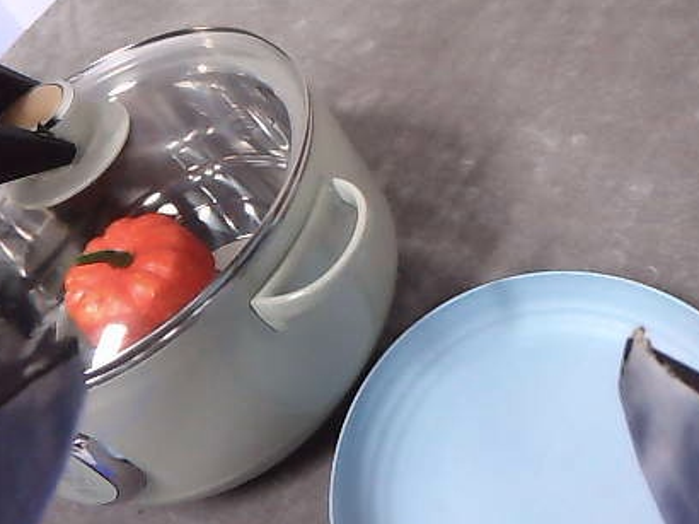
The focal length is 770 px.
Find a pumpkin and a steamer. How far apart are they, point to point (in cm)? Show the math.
Pumpkin: pixel (138, 279), depth ≈ 39.2 cm
Steamer: pixel (222, 314), depth ≈ 32.0 cm
Offset across the image ≈ 5.6 cm
Depth offset = 39.2 − 32.0 = 7.2 cm
Distance = √(offset across the image² + depth offset²) = √(5.6² + 7.2²) = 9.1 cm
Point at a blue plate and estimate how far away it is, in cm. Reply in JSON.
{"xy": [549, 459], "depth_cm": 35.2}
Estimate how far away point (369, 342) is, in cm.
39.0
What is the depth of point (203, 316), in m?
0.315
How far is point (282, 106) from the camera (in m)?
0.410
